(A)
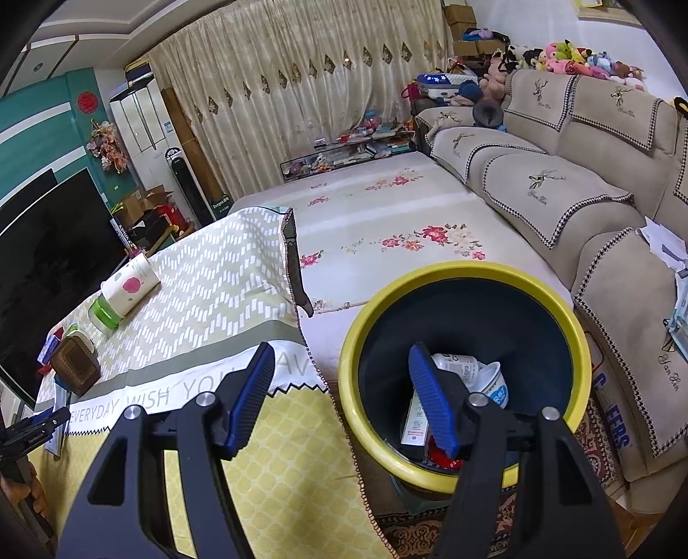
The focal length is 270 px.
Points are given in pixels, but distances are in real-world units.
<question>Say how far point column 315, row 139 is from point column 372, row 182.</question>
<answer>3.8 feet</answer>
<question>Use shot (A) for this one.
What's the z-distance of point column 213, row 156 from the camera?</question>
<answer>7.7 feet</answer>
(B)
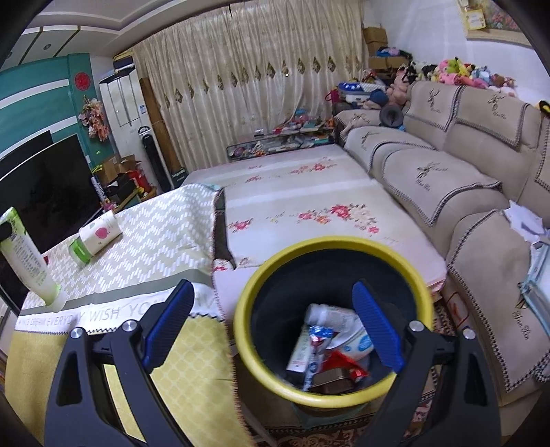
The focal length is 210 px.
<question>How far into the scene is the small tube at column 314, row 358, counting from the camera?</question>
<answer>1.0 feet</answer>
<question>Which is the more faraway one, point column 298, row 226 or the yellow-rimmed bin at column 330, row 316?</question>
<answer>point column 298, row 226</answer>
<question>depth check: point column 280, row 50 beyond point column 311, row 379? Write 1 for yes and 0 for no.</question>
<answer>1</answer>
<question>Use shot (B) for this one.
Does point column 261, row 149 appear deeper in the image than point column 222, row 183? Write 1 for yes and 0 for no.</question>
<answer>1</answer>
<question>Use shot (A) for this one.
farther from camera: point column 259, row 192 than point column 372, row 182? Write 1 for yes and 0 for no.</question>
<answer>1</answer>
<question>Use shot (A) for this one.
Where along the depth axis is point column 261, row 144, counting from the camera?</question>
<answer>7.8 feet</answer>
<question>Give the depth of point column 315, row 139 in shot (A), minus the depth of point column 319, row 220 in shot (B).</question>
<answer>4.3 feet</answer>
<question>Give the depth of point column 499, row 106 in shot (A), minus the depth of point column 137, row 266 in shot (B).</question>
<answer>3.7 feet</answer>
